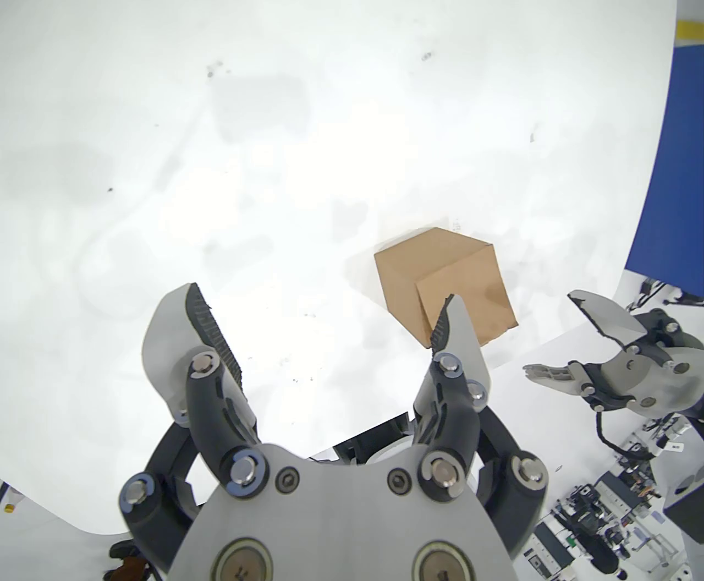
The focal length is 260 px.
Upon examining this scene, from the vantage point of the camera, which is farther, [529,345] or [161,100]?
[529,345]

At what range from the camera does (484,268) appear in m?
0.228

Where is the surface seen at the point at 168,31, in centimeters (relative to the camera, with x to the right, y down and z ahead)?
(-11.8, -17.9, 15.9)

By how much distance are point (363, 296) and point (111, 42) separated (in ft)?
0.940

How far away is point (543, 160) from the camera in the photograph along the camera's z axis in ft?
0.995

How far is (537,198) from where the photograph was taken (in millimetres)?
325

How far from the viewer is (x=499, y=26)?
0.223 metres

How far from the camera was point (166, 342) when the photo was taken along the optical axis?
7.8 cm

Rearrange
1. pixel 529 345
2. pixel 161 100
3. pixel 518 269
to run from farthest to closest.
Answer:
pixel 529 345 > pixel 518 269 > pixel 161 100

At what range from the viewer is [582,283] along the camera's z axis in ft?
1.435

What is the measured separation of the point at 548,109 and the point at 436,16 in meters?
0.170

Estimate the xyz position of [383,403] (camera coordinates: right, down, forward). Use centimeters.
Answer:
(6.2, 16.0, 39.9)

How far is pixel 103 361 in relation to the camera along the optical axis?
23.8 centimetres

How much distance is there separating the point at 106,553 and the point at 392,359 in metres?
2.214

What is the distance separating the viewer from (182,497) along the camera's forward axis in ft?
0.227

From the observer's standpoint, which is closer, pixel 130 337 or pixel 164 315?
pixel 164 315

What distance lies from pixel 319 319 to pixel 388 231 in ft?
0.400

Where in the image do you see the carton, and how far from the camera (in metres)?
[446,277], 0.220 metres
